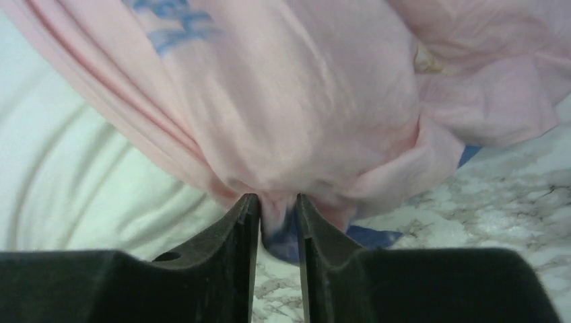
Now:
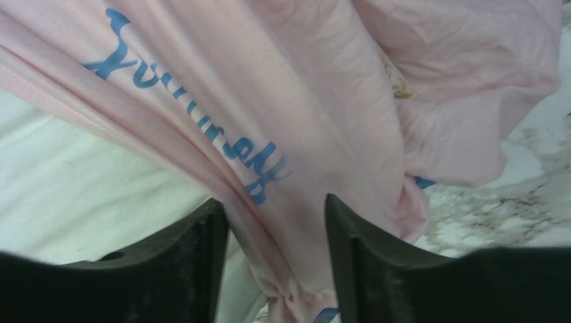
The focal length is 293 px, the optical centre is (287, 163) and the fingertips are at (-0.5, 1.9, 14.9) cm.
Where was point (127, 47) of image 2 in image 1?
out of view
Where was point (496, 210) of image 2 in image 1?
[545, 199]
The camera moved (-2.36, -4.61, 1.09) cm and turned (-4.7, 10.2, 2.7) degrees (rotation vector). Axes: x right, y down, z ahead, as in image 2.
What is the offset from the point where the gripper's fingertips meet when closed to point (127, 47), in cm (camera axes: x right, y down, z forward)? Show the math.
Same point in image 1: out of view, so can't triangulate
Depth by eye ~ 13.3 cm
Right of the camera = (x - centre x) * depth / focal length = (127 - 287) * 13.3 / 293 = -7.3 cm
Down from the camera = (y - centre y) * depth / focal length = (47 - 163) * 13.3 / 293 = -5.3 cm
From the fingertips = (right, down, depth) - fingertips = (-7.3, -5.3, 13.3) - (-0.5, 1.9, 14.9) = (-6.8, -7.2, -1.6) cm
If I closed now, would that point be between the fingertips? no
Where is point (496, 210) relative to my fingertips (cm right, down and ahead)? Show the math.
Same point in image 1: (545, 199)
Lens distortion: small
Corrected for the turn = (545, 199) rotated by (4.7, -10.2, -2.7) degrees = (464, 162)
Parallax in y = 162 - 210 = -48 px
Pixels from centre = 162 - 163 = -1 px
Depth = (focal length * move down - pixels from centre * move ahead) / parallax = (293 * (-4.61) - (-1) * 1.09) / (-48) = (-1350.73 - (-1.09)) / (-48) = -1349.64 / (-48) = 28.1 cm
Right of the camera ~ 20.4 cm
Down from the camera ~ 4.6 cm
From the fingertips = (right, down, depth) - fingertips = (20.4, 4.6, 28.1) - (-0.5, 1.9, 14.9) = (20.9, 2.7, 13.2) cm
If I closed now, would that point be between the fingertips? no
